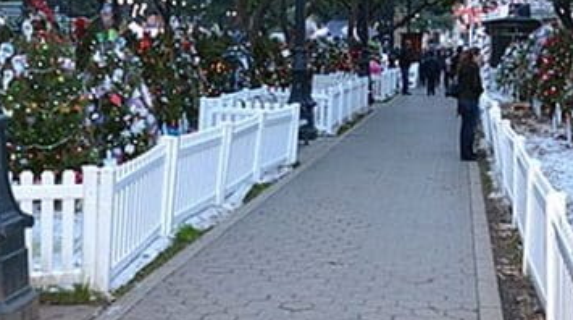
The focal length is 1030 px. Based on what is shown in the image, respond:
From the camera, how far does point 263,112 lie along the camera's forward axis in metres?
13.2

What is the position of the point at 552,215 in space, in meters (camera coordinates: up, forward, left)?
(-0.31, 5.68, -1.48)

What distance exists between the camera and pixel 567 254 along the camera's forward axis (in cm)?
490

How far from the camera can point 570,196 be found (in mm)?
12160

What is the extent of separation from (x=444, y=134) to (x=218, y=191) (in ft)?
33.9

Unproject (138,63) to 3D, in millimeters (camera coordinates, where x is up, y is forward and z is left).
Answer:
(1135, 12255, 1745)

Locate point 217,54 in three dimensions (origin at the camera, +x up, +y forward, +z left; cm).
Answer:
(202, 1972, 132)

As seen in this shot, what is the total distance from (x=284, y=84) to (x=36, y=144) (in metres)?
14.1

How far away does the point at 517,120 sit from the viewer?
23558 mm

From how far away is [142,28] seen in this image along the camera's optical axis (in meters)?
14.0

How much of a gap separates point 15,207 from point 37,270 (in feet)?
2.85

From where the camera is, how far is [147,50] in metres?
14.0

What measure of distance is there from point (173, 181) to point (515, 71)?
66.2 feet

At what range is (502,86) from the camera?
32729 mm

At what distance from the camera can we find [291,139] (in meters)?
14.9

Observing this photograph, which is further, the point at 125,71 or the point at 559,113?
the point at 559,113

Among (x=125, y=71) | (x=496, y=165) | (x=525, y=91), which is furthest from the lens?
(x=525, y=91)

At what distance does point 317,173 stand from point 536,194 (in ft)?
23.5

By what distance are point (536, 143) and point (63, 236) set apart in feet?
41.9

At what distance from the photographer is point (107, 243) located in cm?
704

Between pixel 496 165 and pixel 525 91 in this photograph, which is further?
pixel 525 91

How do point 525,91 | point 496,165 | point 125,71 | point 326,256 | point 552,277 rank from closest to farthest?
point 552,277
point 326,256
point 125,71
point 496,165
point 525,91

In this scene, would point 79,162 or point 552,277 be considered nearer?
point 552,277
